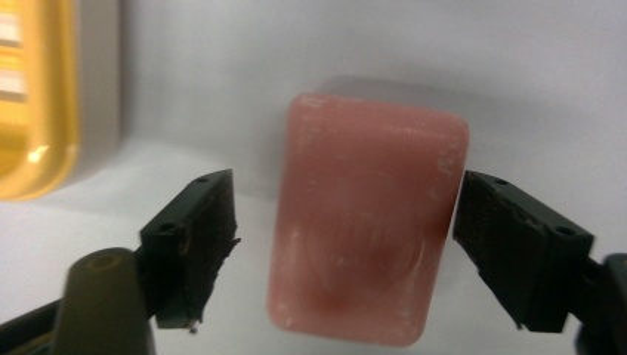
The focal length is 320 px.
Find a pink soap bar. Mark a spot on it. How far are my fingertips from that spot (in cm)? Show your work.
Where the fingertips would meet: pixel (338, 196), depth ≈ 11.2 cm
Pink soap bar: pixel (374, 154), depth ≈ 8.8 cm
Ahead = object depth − fingertip depth = 8.8 − 11.2 = -2.4 cm
Right of the fingertips ≈ 0.8 cm
Down from the fingertips ≈ -1.3 cm
Distance = √(ahead² + right² + down²) = √((-2.4)² + 0.8² + (-1.3)²) = 2.8 cm
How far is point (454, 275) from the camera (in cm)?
13.0
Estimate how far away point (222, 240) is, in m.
0.09
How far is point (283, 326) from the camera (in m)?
0.10
